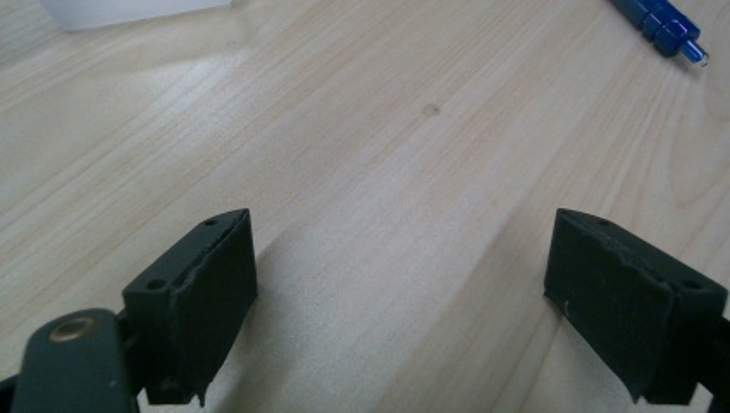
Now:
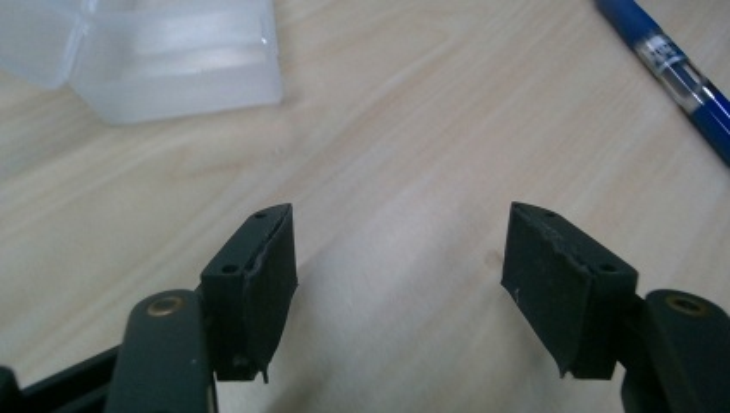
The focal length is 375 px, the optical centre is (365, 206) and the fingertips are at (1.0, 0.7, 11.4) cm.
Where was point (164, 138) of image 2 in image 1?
[122, 40]
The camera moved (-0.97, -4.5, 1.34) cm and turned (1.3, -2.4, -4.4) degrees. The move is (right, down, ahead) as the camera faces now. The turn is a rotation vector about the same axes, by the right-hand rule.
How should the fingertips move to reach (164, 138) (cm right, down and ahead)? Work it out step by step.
In image 1: (122, 40)
Lens distortion: small
With the camera's turn undone = (122, 40) rotated by (-1.3, 2.4, 4.4) degrees = (159, 37)
Parallax in y = 37 - 138 = -101 px
Pixels from centre = 37 - 206 = -169 px
Depth = (focal length * move down - pixels from centre * move ahead) / parallax = (375 * (-4.5) - (-169) * 1.34) / (-101) = (-1687.5 - (-226.46)) / (-101) = -1461.04 / (-101) = 14.5 cm
Right of the camera = (x - centre x) * depth / focal length = (164 - 365) * 14.5 / 375 = -7.8 cm
Down from the camera = (y - centre y) * depth / focal length = (138 - 206) * 14.5 / 375 = -2.6 cm
From the fingertips = (right, down, depth) - fingertips = (-7.8, -2.6, 14.5) - (1.0, 0.7, 11.4) = (-8.8, -3.3, 3.1) cm
Between the fingers? no
